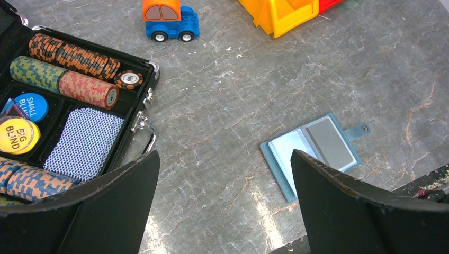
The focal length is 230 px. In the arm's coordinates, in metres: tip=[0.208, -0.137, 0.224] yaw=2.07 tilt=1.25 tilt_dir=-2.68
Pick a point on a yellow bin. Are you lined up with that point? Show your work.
Yellow bin: at (267, 10)
Where the gripper would land if lowered straight down: (207, 190)
Gap right in the picture ~ 0.096 m
Gap up in the picture ~ 0.316 m
Picture right, in the arm's axes = (cos(yaw), sin(yaw)) = (cos(2.07), sin(2.07)) = (-0.479, 0.878)
Picture up, in the arm's axes = (-sin(yaw), cos(yaw)) = (-0.878, -0.479)
Move = gap right * picture right + gap up * picture up = 0.096 * (-0.479, 0.878) + 0.316 * (-0.878, -0.479) = (-0.323, -0.067) m
New position = tip + move = (0.208, -0.137) + (-0.323, -0.067) = (-0.115, -0.204) m
Distance to move = sqrt((-0.323)**2 + (-0.067)**2) = 0.330 m
Lined up (within 0.02 m)? 0.330 >= 0.02, so no
